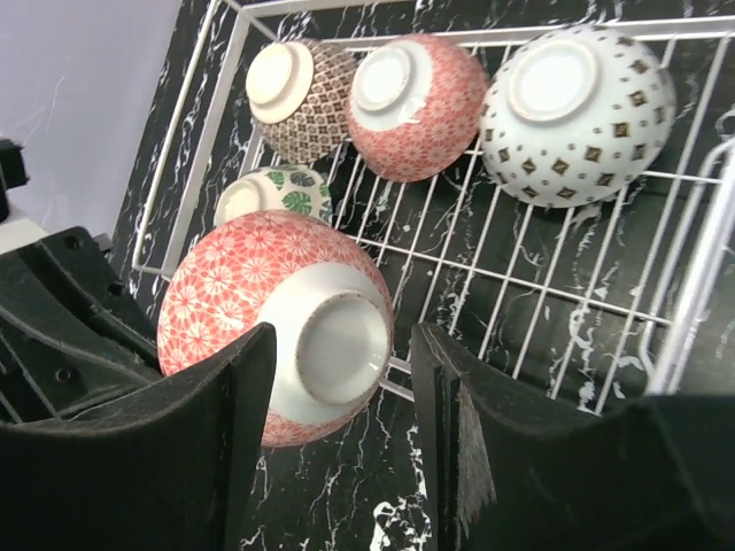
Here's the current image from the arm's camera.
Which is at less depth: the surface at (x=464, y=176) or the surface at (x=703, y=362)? surface at (x=703, y=362)
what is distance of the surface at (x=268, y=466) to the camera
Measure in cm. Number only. 46.1
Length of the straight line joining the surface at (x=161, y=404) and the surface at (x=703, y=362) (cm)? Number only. 31.9
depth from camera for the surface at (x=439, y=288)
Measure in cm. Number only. 38.5
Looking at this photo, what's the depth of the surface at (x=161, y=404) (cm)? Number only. 7.8
